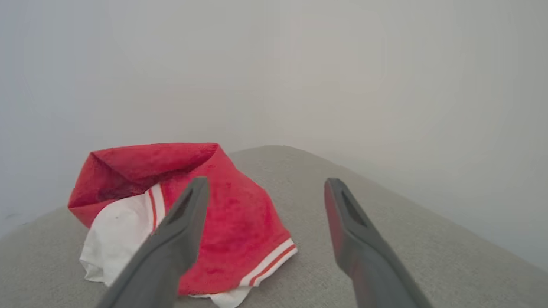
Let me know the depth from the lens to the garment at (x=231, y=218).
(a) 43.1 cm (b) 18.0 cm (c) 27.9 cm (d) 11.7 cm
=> c
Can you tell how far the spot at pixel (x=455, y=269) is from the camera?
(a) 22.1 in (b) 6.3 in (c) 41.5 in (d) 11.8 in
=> d
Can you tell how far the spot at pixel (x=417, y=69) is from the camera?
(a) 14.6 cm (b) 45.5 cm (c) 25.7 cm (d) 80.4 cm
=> b
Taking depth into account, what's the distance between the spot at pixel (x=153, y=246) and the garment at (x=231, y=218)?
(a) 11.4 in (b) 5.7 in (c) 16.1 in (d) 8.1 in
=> d
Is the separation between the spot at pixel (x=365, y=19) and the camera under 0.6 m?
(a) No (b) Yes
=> b
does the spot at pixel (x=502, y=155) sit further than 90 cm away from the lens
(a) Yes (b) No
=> b
